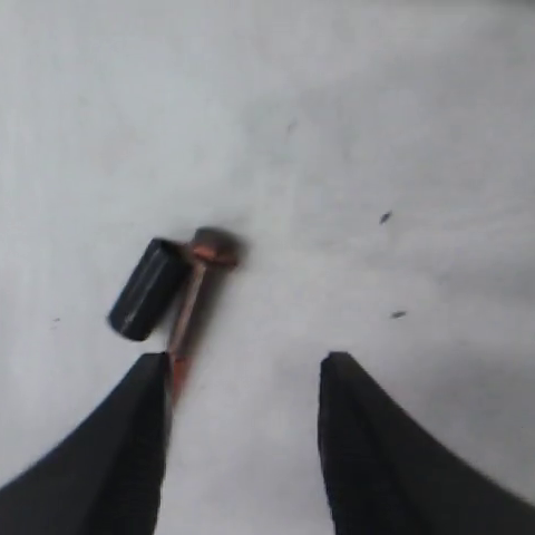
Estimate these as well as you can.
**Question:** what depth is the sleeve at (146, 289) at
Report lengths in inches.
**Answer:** I'd estimate 7.8 in.

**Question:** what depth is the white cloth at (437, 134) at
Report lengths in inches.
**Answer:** I'd estimate 6.9 in.

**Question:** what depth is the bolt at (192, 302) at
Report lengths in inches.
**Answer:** I'd estimate 7.9 in.

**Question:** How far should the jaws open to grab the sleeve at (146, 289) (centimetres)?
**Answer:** Something like 1.8 cm.

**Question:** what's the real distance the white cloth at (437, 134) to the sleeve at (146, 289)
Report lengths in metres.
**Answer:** Around 0.112 m, point to point.

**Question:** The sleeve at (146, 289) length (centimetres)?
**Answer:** It measures roughly 4.0 cm.

